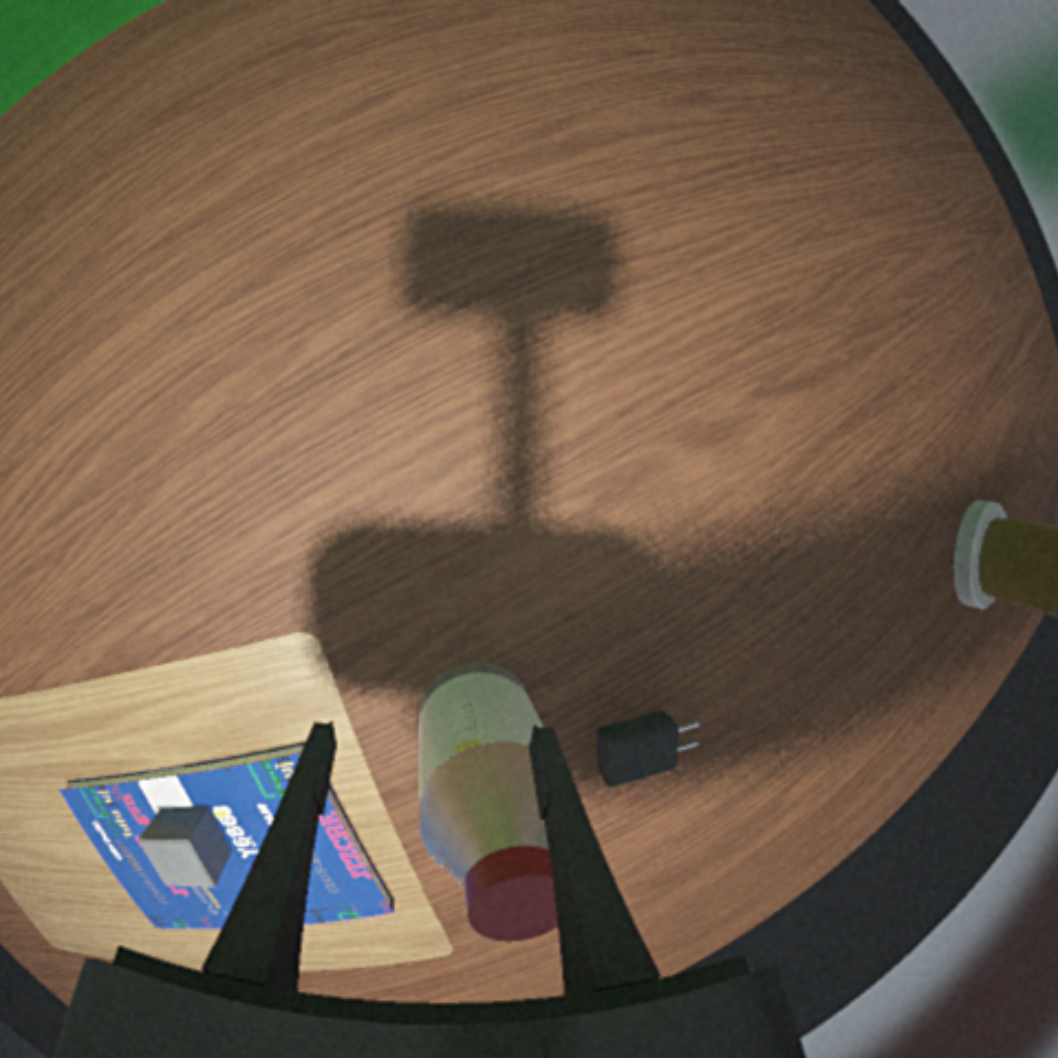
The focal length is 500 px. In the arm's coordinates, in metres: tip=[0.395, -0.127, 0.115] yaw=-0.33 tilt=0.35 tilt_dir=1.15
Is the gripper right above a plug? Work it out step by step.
Plug: pixel (640, 748)
Where the gripper would land: (427, 617)
Gap right in the image ≈ 0.108 m
Gap up in the image ≈ -0.065 m
Image right, in the arm's axes = (cos(yaw), sin(yaw)) = (cos(-0.33), sin(-0.33)) = (0.946, -0.324)
Image up, in the arm's axes = (-sin(yaw), cos(yaw)) = (0.324, 0.946)
Move = gap right * image right + gap up * image up = 0.108 * (0.946, -0.324) + (-0.065) * (0.324, 0.946) = (0.081, -0.096) m
New position = tip + move = (0.395, -0.127) + (0.081, -0.096) = (0.476, -0.223) m
Distance to move = sqrt(0.081^2 + (-0.096)^2) = 0.126 m
Lined up (within 0.02 m)? 0.126 >= 0.02, so no
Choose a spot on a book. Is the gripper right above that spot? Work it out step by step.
Book: pixel (241, 823)
Where the gripper would land: (427, 617)
Gap right in the image ≈ -0.102 m
Gap up in the image ≈ -0.121 m
Image right, in the arm's axes = (cos(yaw), sin(yaw)) = (cos(-0.33), sin(-0.33)) = (0.946, -0.324)
Image up, in the arm's axes = (-sin(yaw), cos(yaw)) = (0.324, 0.946)
Move = gap right * image right + gap up * image up = -0.102 * (0.946, -0.324) + (-0.121) * (0.324, 0.946) = (-0.136, -0.081) m
New position = tip + move = (0.395, -0.127) + (-0.136, -0.081) = (0.259, -0.208) m
Distance to move = sqrt((-0.136)^2 + (-0.081)^2) = 0.158 m
Lined up (within 0.02 m)? 0.158 >= 0.02, so no
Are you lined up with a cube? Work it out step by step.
Cube: pixel (186, 845)
Where the gripper would land: (427, 617)
Gap right in the image ≈ -0.121 m
Gap up in the image ≈ -0.113 m
Image right, in the arm's axes = (cos(yaw), sin(yaw)) = (cos(-0.33), sin(-0.33)) = (0.946, -0.324)
Image up, in the arm's axes = (-sin(yaw), cos(yaw)) = (0.324, 0.946)
Move = gap right * image right + gap up * image up = -0.121 * (0.946, -0.324) + (-0.113) * (0.324, 0.946) = (-0.151, -0.068) m
New position = tip + move = (0.395, -0.127) + (-0.151, -0.068) = (0.244, -0.195) m
Distance to move = sqrt((-0.151)^2 + (-0.068)^2) = 0.166 m
Lined up (within 0.02 m)? 0.166 >= 0.02, so no
